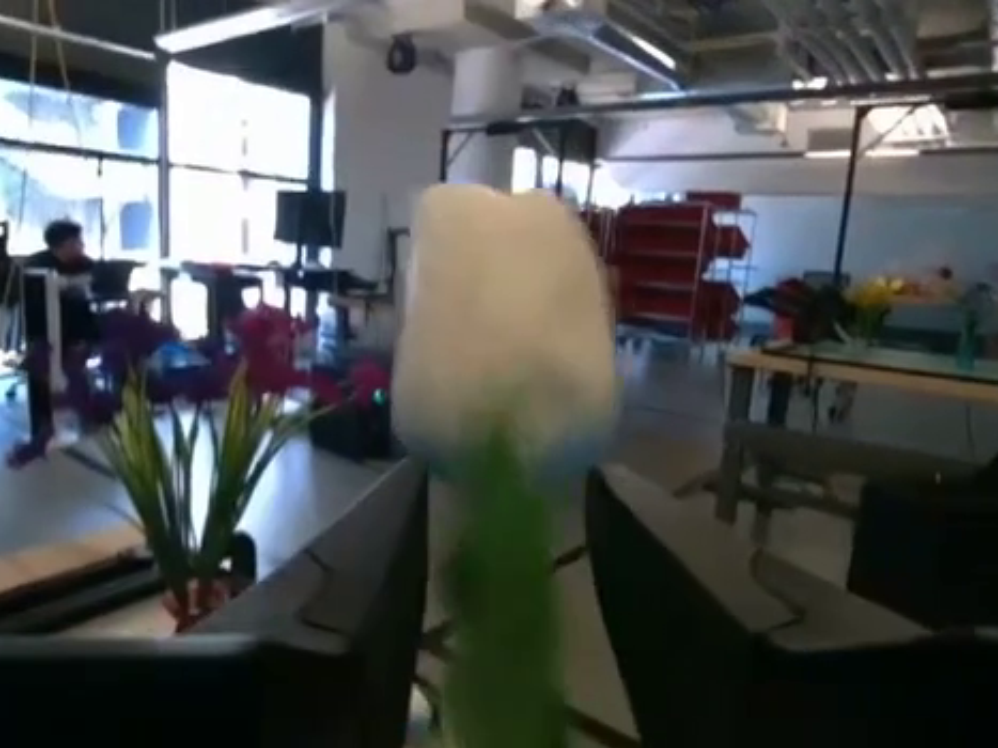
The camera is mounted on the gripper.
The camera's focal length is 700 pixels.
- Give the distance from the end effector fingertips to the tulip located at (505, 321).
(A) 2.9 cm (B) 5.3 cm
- (A)
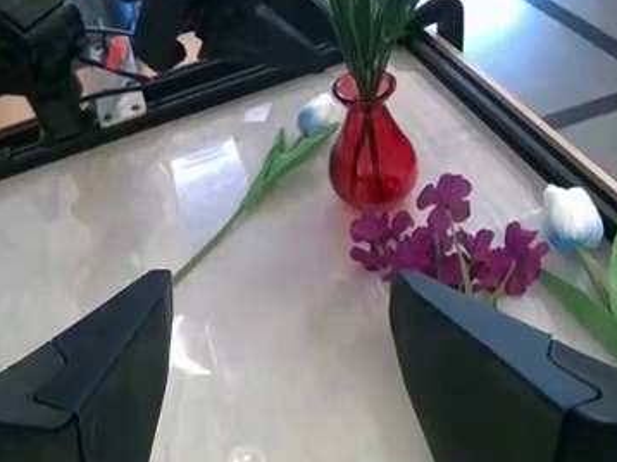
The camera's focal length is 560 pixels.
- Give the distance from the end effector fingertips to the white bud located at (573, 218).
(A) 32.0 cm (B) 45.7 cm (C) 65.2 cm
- (A)
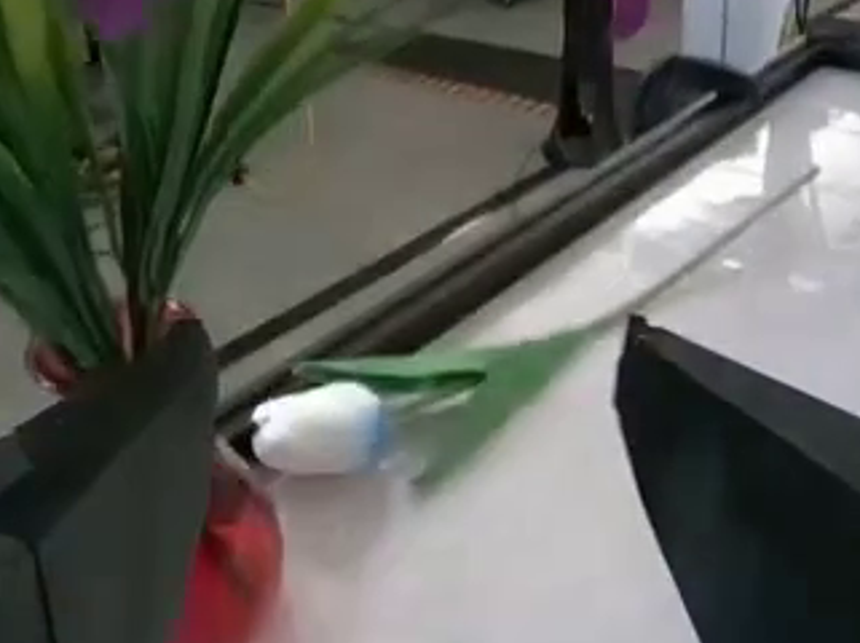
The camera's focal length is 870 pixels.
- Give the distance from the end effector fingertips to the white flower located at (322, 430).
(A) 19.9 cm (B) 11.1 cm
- (A)
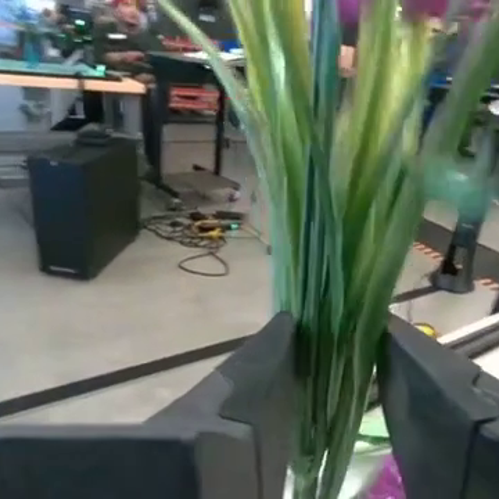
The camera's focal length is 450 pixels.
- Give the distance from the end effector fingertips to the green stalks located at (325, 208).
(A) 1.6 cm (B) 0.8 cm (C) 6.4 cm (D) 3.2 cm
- (D)
